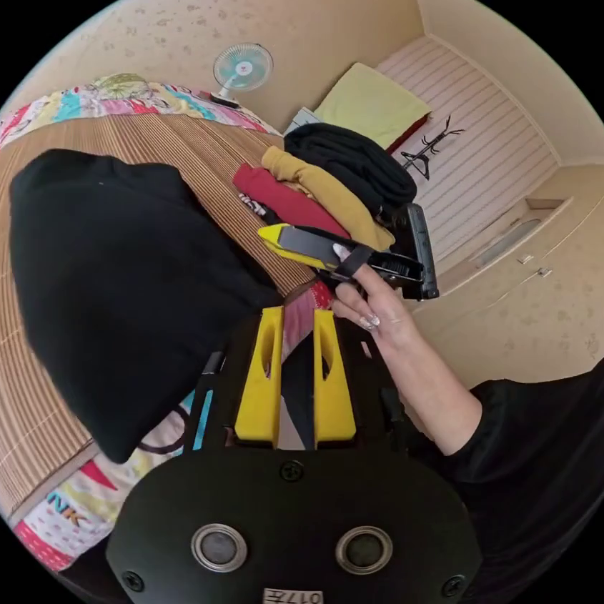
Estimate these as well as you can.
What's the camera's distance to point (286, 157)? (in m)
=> 0.386
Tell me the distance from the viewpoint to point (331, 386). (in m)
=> 0.075
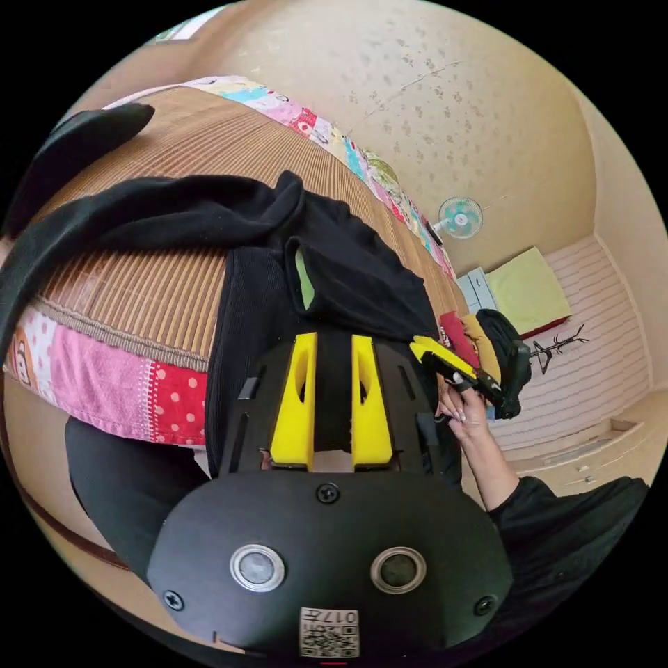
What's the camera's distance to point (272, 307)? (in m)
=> 0.205
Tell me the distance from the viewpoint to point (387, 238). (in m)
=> 0.608
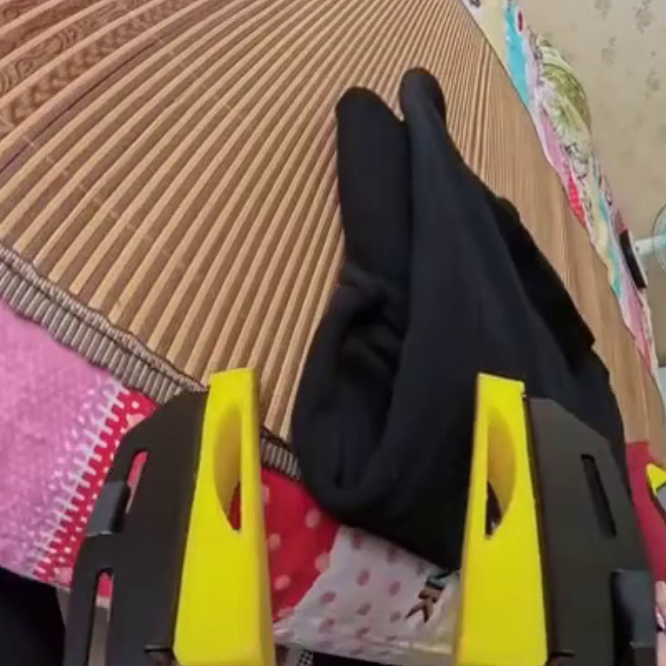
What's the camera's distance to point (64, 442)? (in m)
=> 0.142
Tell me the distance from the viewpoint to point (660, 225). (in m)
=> 1.495
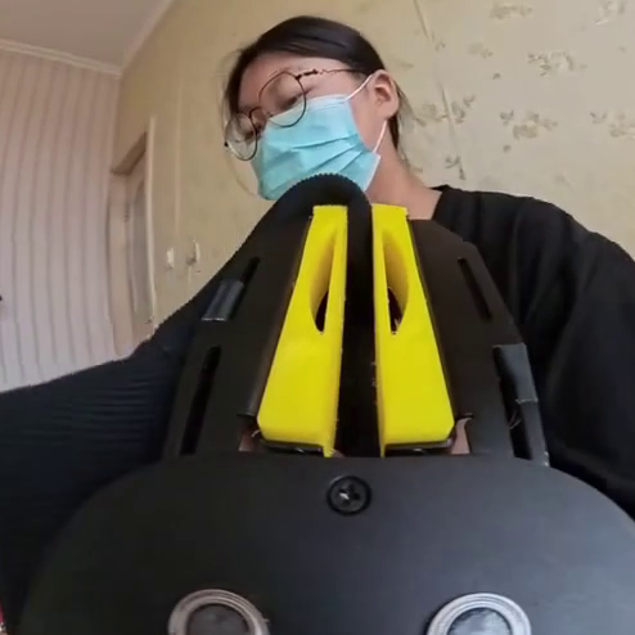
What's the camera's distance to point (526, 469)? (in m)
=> 0.054
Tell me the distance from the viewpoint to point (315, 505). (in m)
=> 0.056
